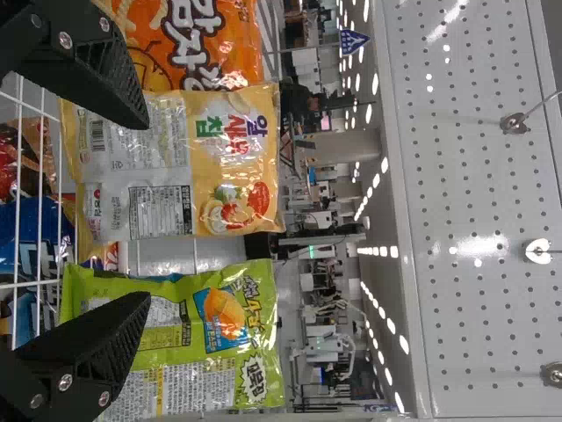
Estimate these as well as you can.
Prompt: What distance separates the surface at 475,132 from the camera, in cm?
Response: 39cm

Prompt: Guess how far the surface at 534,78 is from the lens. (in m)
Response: 0.39m

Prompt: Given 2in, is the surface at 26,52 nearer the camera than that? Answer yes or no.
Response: no

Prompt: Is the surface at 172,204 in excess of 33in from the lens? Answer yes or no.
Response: no

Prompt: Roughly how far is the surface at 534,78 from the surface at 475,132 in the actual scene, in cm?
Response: 9cm

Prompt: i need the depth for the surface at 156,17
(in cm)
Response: 37cm

